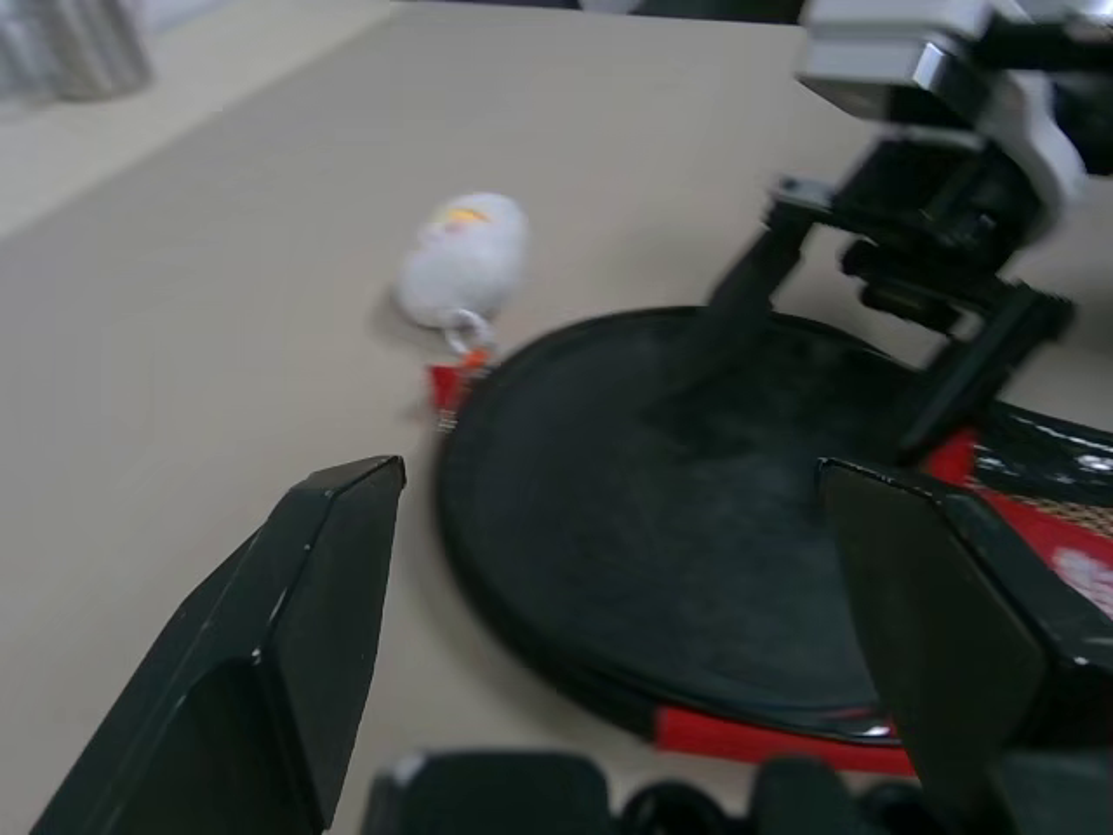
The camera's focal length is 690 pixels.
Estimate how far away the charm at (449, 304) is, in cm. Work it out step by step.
True size ≈ 4.4 cm
Endpoints: (395, 285), (487, 318)
Size in the image = √((487 - 395)² + (318 - 285)²) = 98 px
Distance = focal length × true size / size in the image = 690 × 4.4 / 98 = 31.0 cm
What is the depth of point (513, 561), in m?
0.213
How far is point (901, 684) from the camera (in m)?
0.081
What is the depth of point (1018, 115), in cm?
18.3
